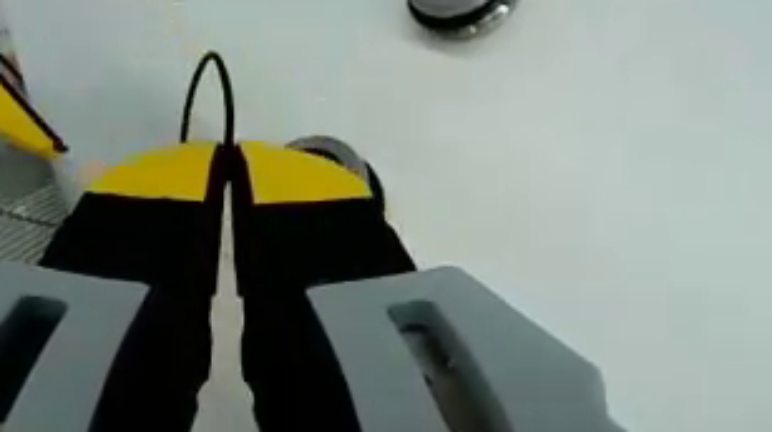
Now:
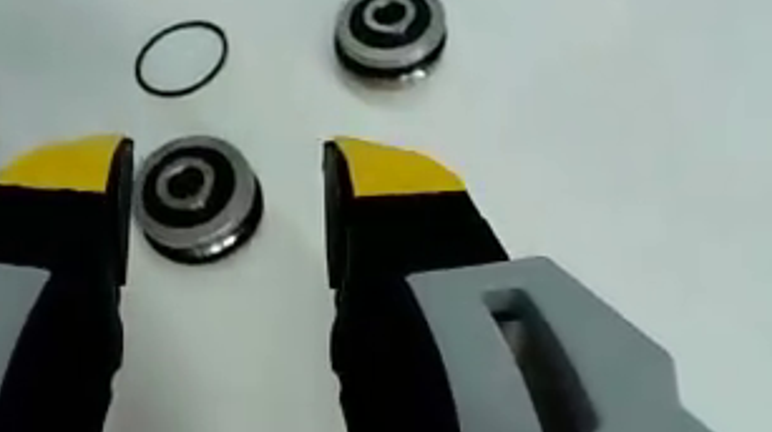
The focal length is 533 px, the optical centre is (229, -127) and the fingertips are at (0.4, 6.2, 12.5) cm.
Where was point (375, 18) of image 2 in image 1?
out of view
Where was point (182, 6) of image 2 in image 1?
[247, 24]
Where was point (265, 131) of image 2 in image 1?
[358, 113]
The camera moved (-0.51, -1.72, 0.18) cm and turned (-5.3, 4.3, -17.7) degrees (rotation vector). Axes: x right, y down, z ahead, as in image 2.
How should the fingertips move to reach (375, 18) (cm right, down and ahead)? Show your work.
In image 1: out of view, so can't triangulate
Estimated depth ≈ 18.9 cm
Right of the camera ≈ 5.5 cm
Down from the camera ≈ 5.4 cm
Offset = (right, down, depth) − fingertips = (5.5, 5.4, 18.9) − (0.4, 6.2, 12.5) = (5.1, -0.8, 6.4) cm
Between the fingers? no
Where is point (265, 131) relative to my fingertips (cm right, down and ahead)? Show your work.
In image 1: (358, 113)
Lens distortion: significant, but it mostly cancels in the depth
Without the rotation = (358, 113) rotated by (5.3, -4.3, 17.7) degrees = (245, 75)
Disparity in y = 75 − 131 = -56 px
Pixels from centre = 75 − (-127) = 202 px
Depth = (focal length × move down − pixels from centre × move ahead) ÷ disparity = (533 × (-1.72) − 202 × 0.18) ÷ (-56) = (-916.76 − 36.36) ÷ (-56) = -953.12 ÷ (-56) = 17.0 cm
Right of the camera ≈ 1.3 cm
Down from the camera ≈ 9.0 cm
Offset = (right, down, depth) − fingertips = (1.3, 9.0, 17.0) − (0.4, 6.2, 12.5) = (0.9, 2.8, 4.5) cm
Between the fingers? no
